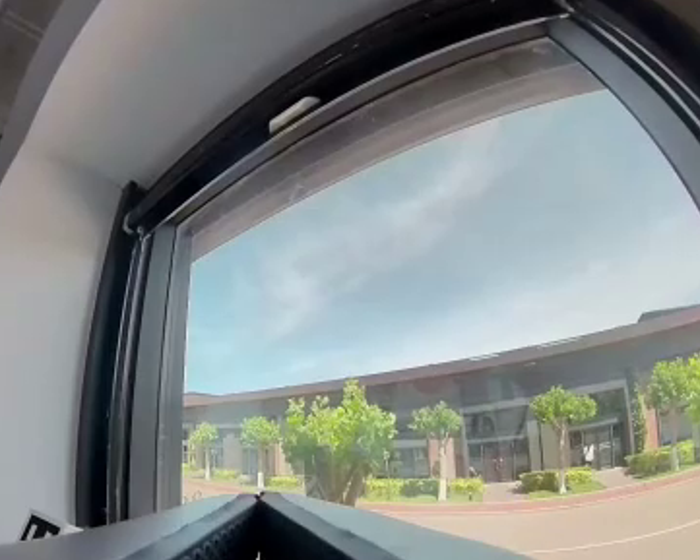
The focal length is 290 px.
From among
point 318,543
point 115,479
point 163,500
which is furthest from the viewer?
point 163,500

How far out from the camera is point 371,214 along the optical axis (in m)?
0.42

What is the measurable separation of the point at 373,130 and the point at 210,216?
348 mm

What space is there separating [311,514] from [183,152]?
680 mm

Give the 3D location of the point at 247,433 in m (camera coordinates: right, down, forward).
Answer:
(-0.141, 0.220, 0.363)

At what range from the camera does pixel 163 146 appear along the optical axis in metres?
0.52

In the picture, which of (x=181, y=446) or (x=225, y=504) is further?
(x=181, y=446)

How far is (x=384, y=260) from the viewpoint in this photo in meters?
0.38

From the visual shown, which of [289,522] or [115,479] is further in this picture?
[115,479]

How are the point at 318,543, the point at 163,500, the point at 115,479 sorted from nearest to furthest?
the point at 318,543 < the point at 115,479 < the point at 163,500

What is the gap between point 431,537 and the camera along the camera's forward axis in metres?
0.07

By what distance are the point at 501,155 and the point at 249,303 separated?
0.41 m

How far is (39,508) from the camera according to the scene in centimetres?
18.7

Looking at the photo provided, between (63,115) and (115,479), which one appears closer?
(115,479)

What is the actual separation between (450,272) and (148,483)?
0.55 metres

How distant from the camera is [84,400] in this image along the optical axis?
326 millimetres

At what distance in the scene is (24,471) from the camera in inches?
7.62

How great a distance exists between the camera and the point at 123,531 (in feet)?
0.14

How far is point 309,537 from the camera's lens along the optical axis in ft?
0.20

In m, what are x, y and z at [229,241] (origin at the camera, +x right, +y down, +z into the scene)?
(-0.215, -0.078, 0.513)

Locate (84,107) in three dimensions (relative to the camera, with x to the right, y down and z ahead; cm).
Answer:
(-44.6, -35.9, 37.9)

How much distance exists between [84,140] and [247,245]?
1.386ft

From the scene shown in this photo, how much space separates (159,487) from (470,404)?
19.39 inches
